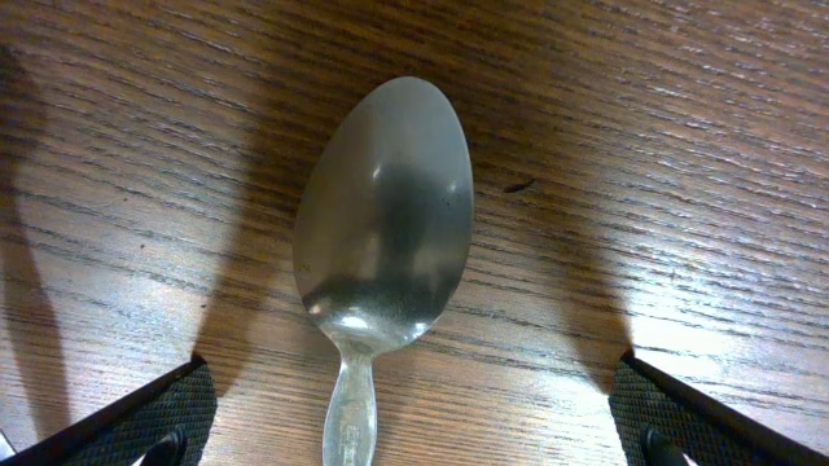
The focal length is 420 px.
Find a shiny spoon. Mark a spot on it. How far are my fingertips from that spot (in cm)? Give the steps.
Where the fingertips would meet: pixel (411, 382), depth ~ 9.5 cm
Shiny spoon: pixel (384, 218), depth ~ 6.4 cm
Ahead = object depth - fingertip depth = 6.4 - 9.5 = -3.1 cm
Right of the fingertips ~ -0.4 cm
Down from the fingertips ~ -3.6 cm
Distance = sqrt(ahead**2 + right**2 + down**2) = sqrt((-3.1)**2 + (-0.4)**2 + (-3.6)**2) = 4.8 cm
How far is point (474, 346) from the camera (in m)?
0.09
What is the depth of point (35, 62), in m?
0.07
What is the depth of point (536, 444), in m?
0.11
